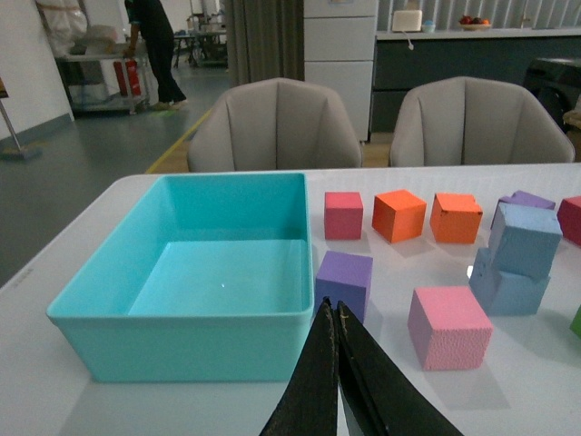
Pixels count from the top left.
farther object (point x=323, y=157 | point x=153, y=280): point x=323, y=157
closer to viewer point x=439, y=227 vs point x=354, y=351: point x=354, y=351
measured depth of point x=345, y=173: 0.861 m
sensor-to-point x=505, y=199 distance: 0.572 m
point x=153, y=280 to point x=241, y=271 straight line: 0.127 m
point x=241, y=271 depth (from camera): 0.536 m
spatial distance point x=345, y=173 to point x=354, y=351: 0.805 m
